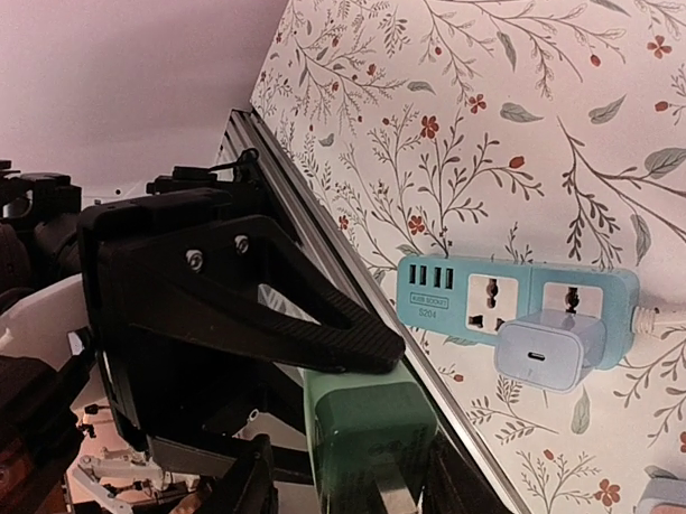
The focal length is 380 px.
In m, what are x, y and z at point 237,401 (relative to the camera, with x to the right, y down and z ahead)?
(-0.042, 0.057, 0.139)

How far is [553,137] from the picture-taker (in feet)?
0.657

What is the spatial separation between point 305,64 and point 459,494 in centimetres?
45.8

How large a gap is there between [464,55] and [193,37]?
16.77 inches

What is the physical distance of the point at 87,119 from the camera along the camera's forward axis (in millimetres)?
484

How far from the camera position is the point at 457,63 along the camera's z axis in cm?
25.2

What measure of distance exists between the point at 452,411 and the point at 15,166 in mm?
713

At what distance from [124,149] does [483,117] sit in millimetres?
568

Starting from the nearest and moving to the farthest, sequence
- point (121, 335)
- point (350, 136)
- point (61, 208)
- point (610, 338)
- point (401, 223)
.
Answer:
point (121, 335), point (610, 338), point (61, 208), point (401, 223), point (350, 136)

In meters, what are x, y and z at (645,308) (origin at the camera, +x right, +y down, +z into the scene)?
(0.159, 0.028, 0.157)

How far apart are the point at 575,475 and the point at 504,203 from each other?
184mm

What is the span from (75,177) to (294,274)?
628 millimetres

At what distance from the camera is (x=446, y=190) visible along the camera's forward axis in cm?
26.8

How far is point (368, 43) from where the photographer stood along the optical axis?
331 mm

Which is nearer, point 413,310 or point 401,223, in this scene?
point 413,310

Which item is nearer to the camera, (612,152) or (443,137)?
(612,152)

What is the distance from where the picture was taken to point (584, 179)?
187 mm

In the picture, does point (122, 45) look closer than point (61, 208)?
No

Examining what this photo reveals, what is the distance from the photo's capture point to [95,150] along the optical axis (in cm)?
52.7

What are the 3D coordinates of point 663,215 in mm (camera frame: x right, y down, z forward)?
(167, -21, 150)

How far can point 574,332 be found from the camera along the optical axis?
0.134 metres

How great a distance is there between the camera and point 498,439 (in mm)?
231

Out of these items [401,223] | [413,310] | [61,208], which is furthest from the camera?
[401,223]
